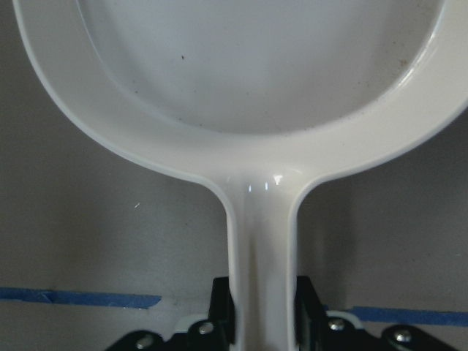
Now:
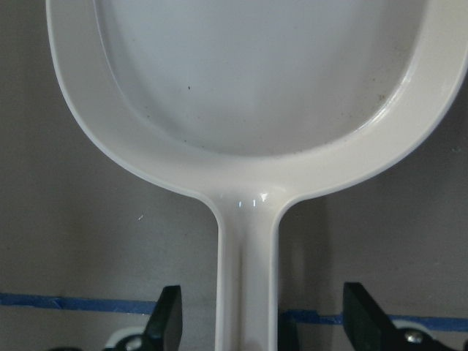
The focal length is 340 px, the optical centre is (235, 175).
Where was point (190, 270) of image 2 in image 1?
[191, 262]
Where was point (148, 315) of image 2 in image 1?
[145, 309]
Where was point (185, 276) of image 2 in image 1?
[185, 268]
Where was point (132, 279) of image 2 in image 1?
[128, 272]
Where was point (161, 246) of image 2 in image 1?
[160, 236]
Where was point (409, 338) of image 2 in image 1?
on the gripper
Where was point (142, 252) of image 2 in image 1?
[139, 243]
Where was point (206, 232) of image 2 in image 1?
[208, 221]
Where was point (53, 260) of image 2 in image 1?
[42, 251]
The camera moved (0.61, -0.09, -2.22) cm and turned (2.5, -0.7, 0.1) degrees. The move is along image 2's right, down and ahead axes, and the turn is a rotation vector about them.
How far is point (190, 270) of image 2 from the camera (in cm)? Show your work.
Match in image 1: (191, 262)
Lens distortion: small
Corrected for the turn = (191, 262) rotated by (-2.5, 0.7, -0.1) degrees = (195, 278)
Disparity in y = 278 - 270 = 8 px, too small to triangulate
Depth by eye ~ 25.2 cm
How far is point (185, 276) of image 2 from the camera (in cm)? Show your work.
Match in image 1: (185, 268)
Lens distortion: small
Corrected for the turn = (185, 268) rotated by (-2.5, 0.7, -0.1) degrees = (189, 284)
Disparity in y = 284 - 276 = 8 px, too small to triangulate
Depth by eye ~ 25.3 cm
